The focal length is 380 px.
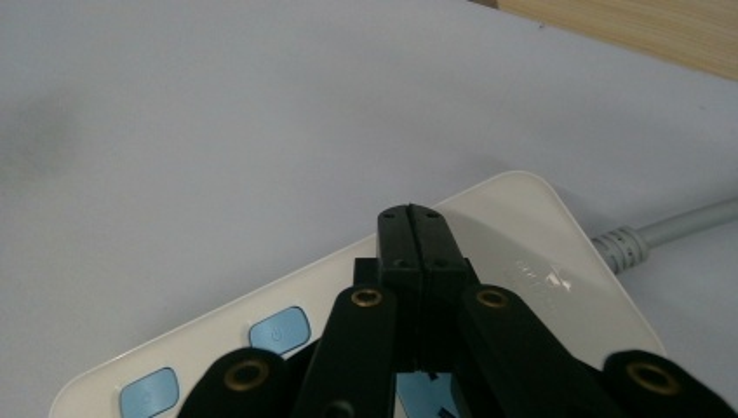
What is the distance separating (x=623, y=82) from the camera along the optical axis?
152 mm

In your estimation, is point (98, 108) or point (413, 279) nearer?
point (413, 279)

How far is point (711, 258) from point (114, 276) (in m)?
0.220

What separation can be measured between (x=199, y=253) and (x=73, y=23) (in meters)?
0.168

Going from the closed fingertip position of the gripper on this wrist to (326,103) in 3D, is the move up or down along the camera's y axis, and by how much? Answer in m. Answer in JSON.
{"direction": "up", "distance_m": 0.053}

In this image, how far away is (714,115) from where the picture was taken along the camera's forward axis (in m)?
0.142

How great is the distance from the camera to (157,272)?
0.499ft

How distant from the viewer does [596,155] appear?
143 mm

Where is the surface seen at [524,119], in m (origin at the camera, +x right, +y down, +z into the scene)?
(0.063, -0.036, 0.152)

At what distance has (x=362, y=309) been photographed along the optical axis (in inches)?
2.67

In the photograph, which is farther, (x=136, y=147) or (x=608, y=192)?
(x=136, y=147)

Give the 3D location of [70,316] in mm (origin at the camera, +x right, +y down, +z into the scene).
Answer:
(-121, 43, 152)

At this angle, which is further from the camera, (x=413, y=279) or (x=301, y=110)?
(x=301, y=110)

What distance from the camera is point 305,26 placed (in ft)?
0.607

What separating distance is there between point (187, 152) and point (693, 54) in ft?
0.781

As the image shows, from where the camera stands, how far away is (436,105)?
6.30 inches

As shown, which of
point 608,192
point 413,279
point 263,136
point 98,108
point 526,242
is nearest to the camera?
point 413,279

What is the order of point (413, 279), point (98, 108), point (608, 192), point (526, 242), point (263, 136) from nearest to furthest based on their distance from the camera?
point (413, 279) < point (526, 242) < point (608, 192) < point (263, 136) < point (98, 108)

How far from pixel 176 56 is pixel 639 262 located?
8.55 inches

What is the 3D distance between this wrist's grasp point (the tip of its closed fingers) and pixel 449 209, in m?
0.018

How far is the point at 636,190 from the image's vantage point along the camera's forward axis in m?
0.136

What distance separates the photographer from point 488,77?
6.34 inches

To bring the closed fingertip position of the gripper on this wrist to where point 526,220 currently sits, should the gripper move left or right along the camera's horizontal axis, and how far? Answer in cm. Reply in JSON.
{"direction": "right", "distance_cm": 3.8}

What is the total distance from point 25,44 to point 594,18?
311 millimetres

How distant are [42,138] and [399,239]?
0.202m

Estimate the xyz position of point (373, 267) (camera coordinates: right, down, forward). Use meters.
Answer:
(0.001, 0.014, 0.089)

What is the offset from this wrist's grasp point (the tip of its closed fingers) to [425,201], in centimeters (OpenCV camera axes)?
(1.3, -0.9, 3.3)
